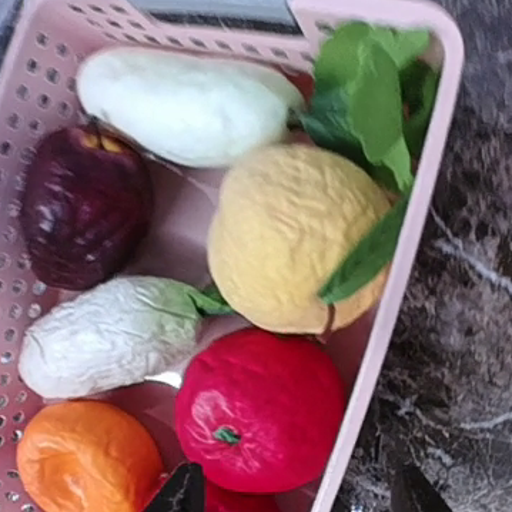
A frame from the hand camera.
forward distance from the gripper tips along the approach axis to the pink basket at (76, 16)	7 inches
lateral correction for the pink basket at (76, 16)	left
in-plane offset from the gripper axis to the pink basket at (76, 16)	5 inches left; 4 inches up
